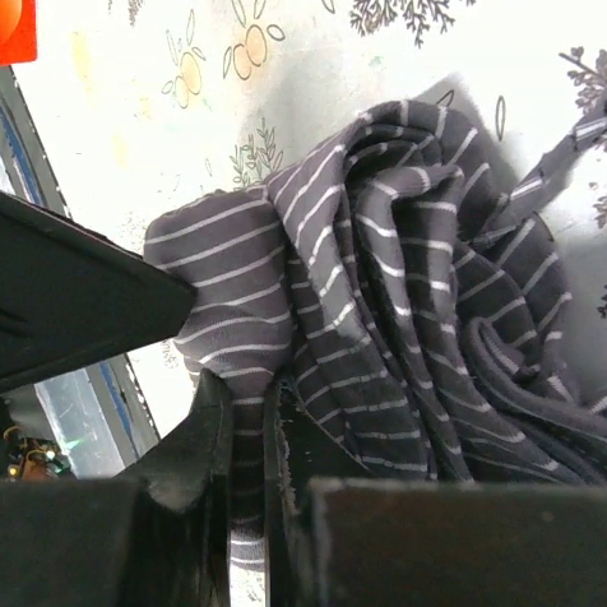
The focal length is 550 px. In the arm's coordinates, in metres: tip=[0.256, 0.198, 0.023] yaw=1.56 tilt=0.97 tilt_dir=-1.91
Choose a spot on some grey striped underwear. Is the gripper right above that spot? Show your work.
Grey striped underwear: at (371, 268)
Going straight down, the gripper lands at: (319, 347)
Gap right in the picture ≈ 0.034 m
Gap up in the picture ≈ 0.050 m
Picture right, in the arm's axes = (cos(yaw), sin(yaw)) = (cos(1.56), sin(1.56)) = (0.011, 1.000)
Picture up, in the arm's axes = (-sin(yaw), cos(yaw)) = (-1.000, 0.011)
Move = gap right × picture right + gap up × picture up = 0.034 × (0.011, 1.000) + 0.050 × (-1.000, 0.011) = (-0.050, 0.035) m
Goal = tip + move = (0.256, 0.198) + (-0.050, 0.035) = (0.206, 0.233) m
Distance to move = √((-0.050)² + 0.035²) = 0.061 m
Lined up (within 0.02 m)? 0.061 ≥ 0.02, so no
